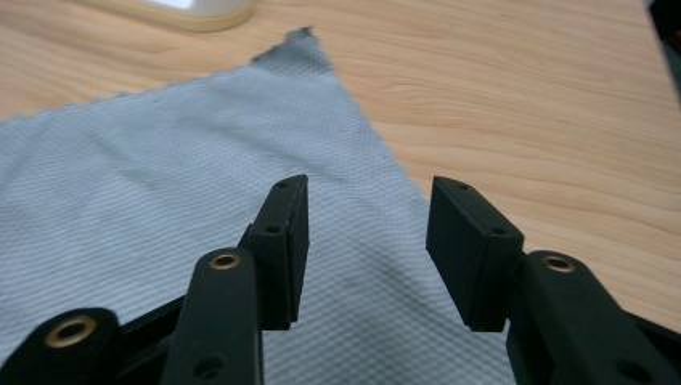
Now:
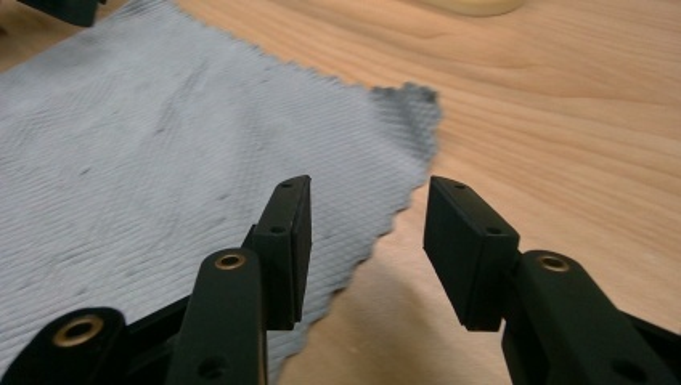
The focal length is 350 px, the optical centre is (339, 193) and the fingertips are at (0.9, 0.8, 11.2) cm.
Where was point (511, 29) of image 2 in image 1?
[231, 41]
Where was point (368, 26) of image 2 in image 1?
[103, 46]
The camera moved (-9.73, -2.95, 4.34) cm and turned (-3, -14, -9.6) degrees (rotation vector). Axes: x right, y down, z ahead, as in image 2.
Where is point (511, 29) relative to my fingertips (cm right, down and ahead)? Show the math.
Same point in image 1: (231, 41)
Lens distortion: small
With the camera's turn undone = (231, 41) rotated by (3, 14, 9.6) degrees = (346, 16)
Shift in x = 346 - 511 = -165 px
Pixels from centre = 346 - 339 = 7 px
Depth = (focal length × move right - pixels from centre × move ahead) / shift = (350 × (-9.73) - 7 × 4.34) / (-165) = (-3405.5 - 30.38) / (-165) = -3435.88 / (-165) = 20.8 cm
Right of the camera ≈ 10.4 cm
Down from the camera ≈ -9.9 cm
Offset = (right, down, depth) - fingertips = (10.4, -9.9, 20.8) - (0.9, 0.8, 11.2) = (9.5, -10.7, 9.6) cm
Is that point where the fingertips would close? no
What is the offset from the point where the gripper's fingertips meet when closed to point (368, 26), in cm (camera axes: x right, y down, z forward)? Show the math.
Same point in image 1: (103, 46)
Lens distortion: small
With the camera's turn undone = (103, 46) rotated by (3, 14, 9.6) degrees = (233, 14)
Shift in x = 233 - 368 = -135 px
Pixels from centre = 233 - 339 = -106 px
Depth = (focal length × move right - pixels from centre × move ahead) / shift = (350 × (-9.73) - (-106) × 4.34) / (-135) = (-3405.5 - (-460.04)) / (-135) = -2945.46 / (-135) = 21.8 cm
Right of the camera ≈ 1.9 cm
Down from the camera ≈ -10.6 cm
Offset = (right, down, depth) - fingertips = (1.9, -10.6, 21.8) - (0.9, 0.8, 11.2) = (1.0, -11.4, 10.6) cm
Is that point where the fingertips would close? no
